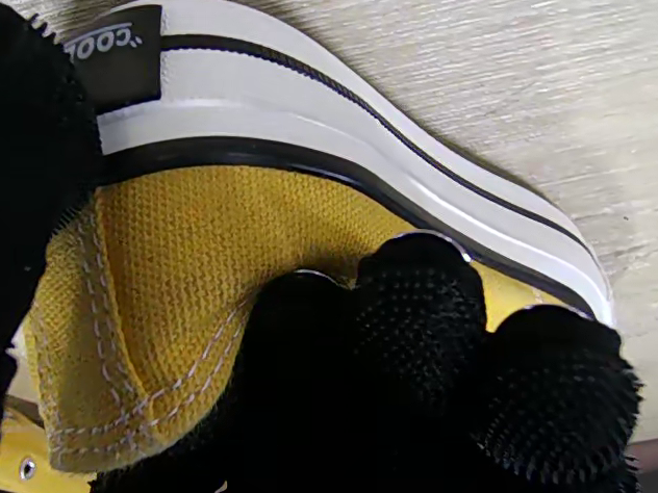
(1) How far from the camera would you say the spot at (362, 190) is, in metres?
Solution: about 0.125 metres
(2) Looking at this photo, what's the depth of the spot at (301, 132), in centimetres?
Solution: about 11.3 centimetres
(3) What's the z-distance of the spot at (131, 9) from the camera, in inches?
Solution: about 4.0 inches
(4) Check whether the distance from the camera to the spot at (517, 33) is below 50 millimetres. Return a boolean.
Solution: false
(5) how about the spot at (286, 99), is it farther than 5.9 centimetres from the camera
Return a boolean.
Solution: true
